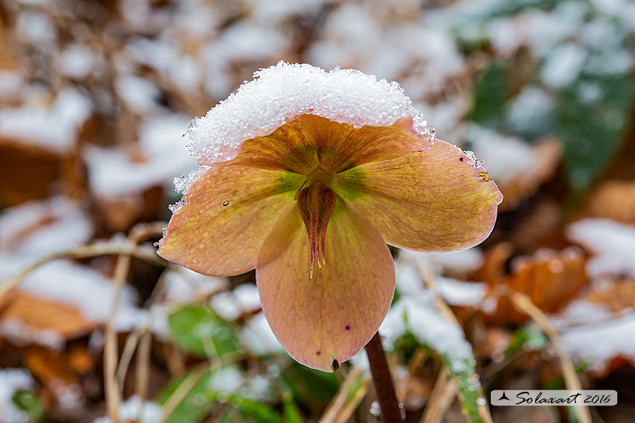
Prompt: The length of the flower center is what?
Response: 1.8 centimeters

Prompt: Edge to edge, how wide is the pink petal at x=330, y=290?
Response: 2.4 centimeters

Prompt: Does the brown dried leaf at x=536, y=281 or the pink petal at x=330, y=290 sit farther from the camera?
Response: the brown dried leaf

